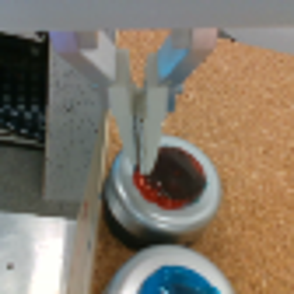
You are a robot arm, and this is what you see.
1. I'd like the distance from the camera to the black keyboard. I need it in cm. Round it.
161 centimetres
